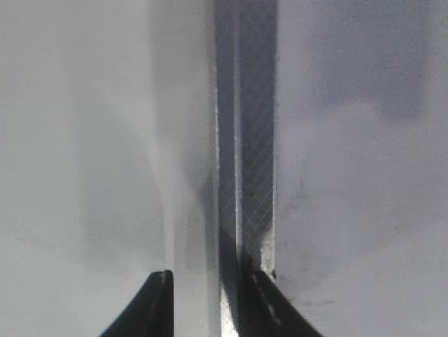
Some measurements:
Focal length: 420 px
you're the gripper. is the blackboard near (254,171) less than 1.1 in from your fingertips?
no
